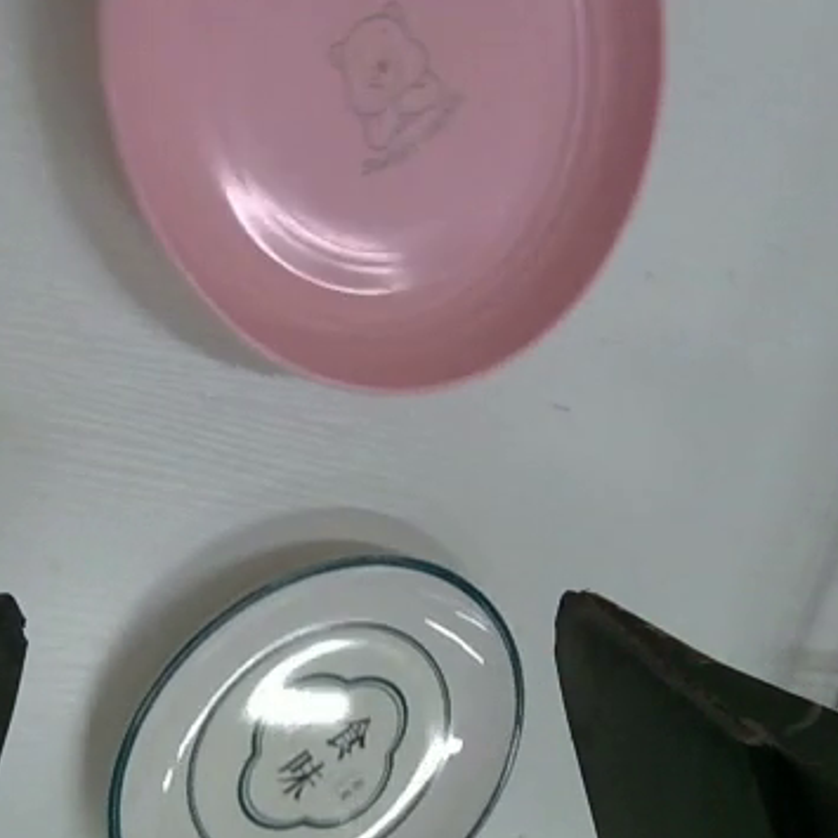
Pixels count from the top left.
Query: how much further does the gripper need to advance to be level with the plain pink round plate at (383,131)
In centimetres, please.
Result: 20.7 cm
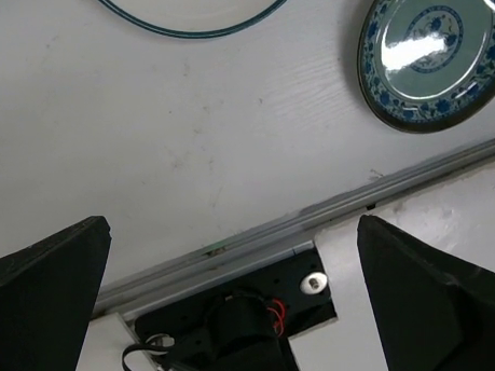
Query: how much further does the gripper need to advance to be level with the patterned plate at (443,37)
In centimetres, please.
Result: 22.6 cm
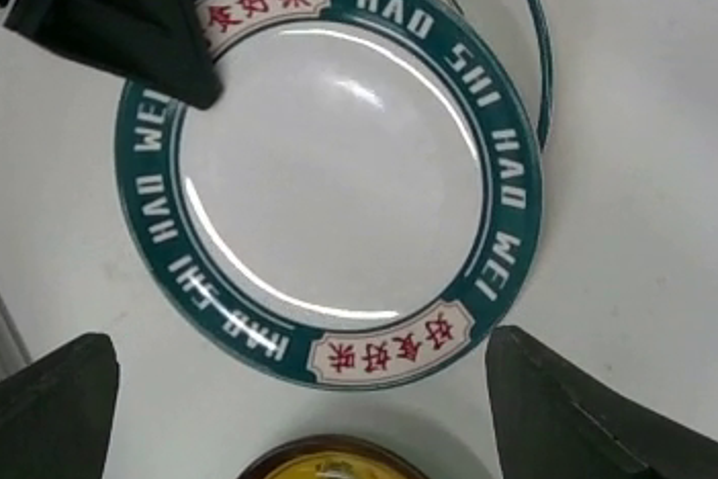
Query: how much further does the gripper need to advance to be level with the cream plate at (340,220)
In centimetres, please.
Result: 14.7 cm
